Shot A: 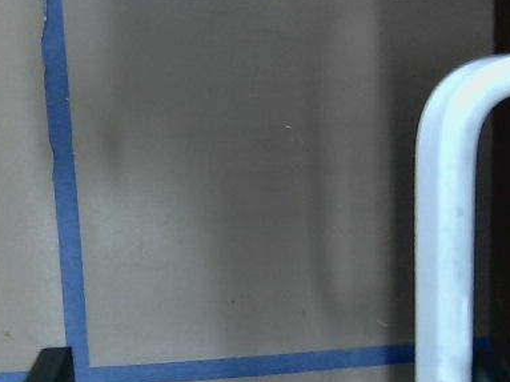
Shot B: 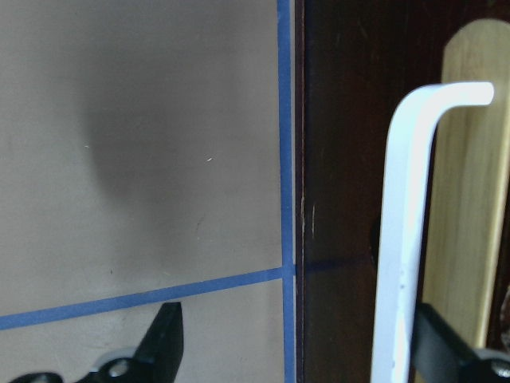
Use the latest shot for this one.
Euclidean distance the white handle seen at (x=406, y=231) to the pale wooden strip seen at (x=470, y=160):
0.036 m
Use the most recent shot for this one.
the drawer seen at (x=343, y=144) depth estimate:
0.227 m
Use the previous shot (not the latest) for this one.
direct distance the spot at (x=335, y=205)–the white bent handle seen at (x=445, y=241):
0.132 m
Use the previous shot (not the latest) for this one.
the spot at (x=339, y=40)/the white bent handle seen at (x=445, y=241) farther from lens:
the spot at (x=339, y=40)
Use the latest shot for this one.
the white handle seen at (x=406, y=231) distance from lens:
0.125 m
